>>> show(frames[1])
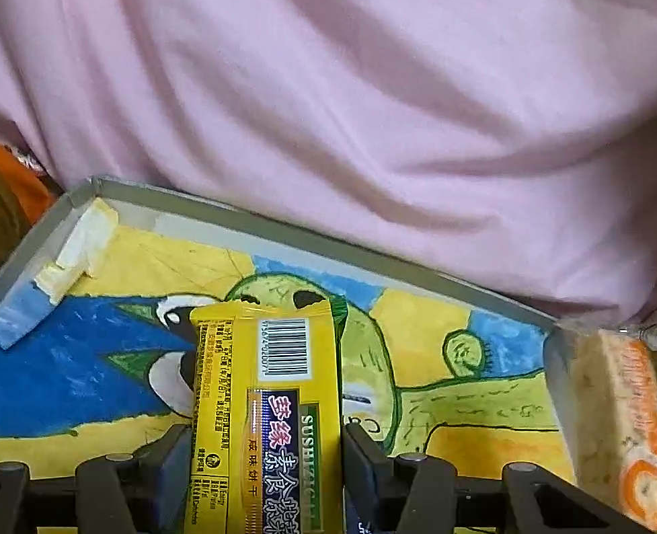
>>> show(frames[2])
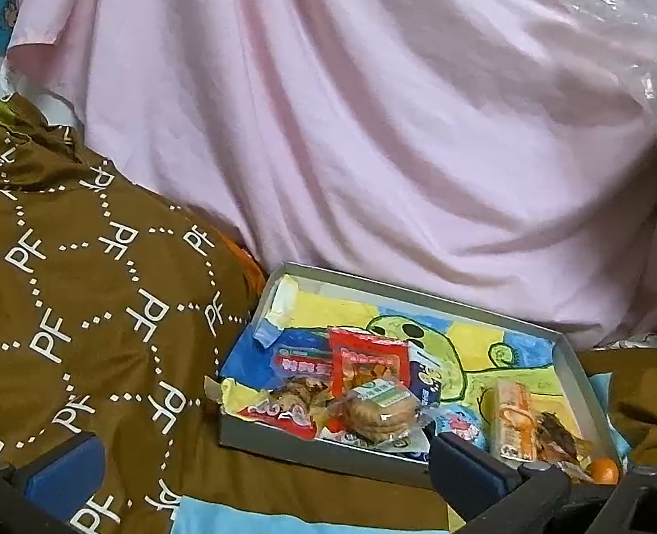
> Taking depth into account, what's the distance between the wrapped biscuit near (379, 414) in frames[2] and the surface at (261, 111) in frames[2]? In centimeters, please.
35.2
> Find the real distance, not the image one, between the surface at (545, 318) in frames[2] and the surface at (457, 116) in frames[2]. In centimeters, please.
26.0
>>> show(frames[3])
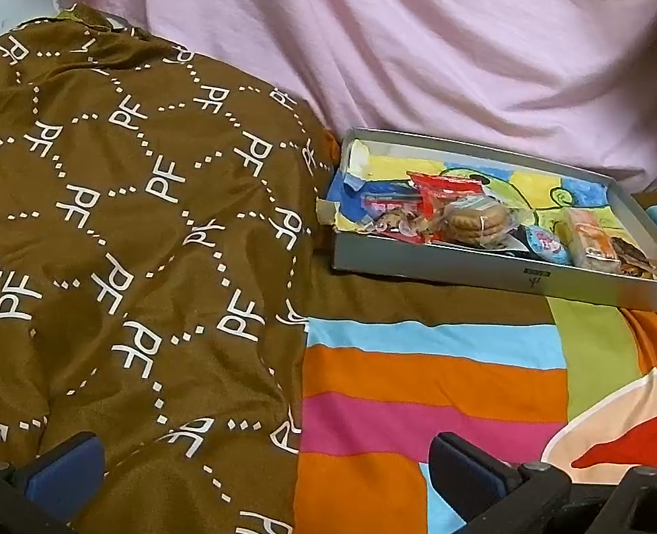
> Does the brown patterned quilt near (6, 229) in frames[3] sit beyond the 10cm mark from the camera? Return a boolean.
true
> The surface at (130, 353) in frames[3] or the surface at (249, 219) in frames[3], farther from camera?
surface at (249, 219) in frames[3]
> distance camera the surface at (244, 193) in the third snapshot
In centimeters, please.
36.5
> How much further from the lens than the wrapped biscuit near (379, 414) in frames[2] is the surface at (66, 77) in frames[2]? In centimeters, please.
20.7
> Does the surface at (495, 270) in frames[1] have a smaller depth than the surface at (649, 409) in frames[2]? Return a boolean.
true
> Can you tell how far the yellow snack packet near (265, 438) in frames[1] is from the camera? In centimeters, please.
14.5
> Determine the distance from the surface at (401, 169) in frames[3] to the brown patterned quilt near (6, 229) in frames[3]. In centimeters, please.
42.8
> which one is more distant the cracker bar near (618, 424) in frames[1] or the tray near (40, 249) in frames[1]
tray
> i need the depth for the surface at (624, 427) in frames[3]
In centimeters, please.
31.3
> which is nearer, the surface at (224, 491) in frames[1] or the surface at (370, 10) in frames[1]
surface at (224, 491) in frames[1]
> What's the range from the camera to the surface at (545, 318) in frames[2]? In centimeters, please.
56.7
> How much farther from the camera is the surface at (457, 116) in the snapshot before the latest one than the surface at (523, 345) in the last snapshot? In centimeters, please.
21.3
